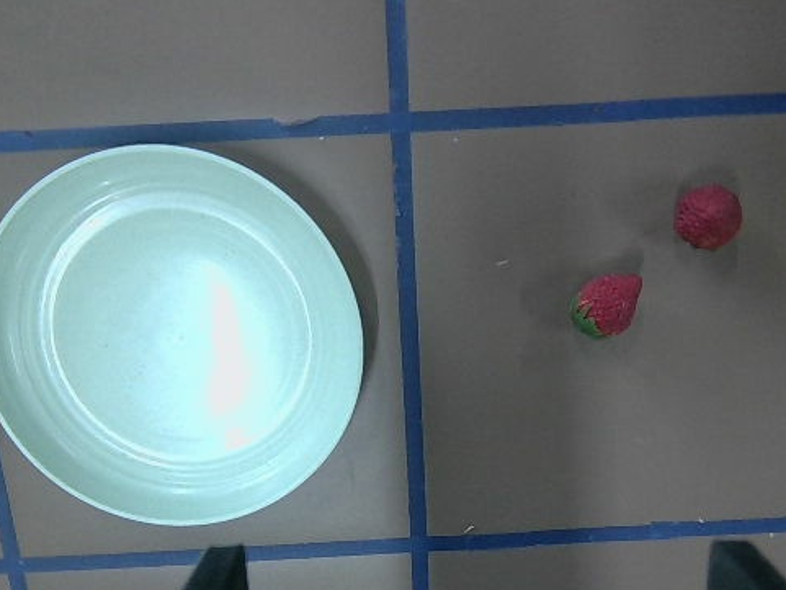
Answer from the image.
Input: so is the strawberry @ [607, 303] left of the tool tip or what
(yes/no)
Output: no
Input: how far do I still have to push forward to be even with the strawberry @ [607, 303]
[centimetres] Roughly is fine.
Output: ~24 cm
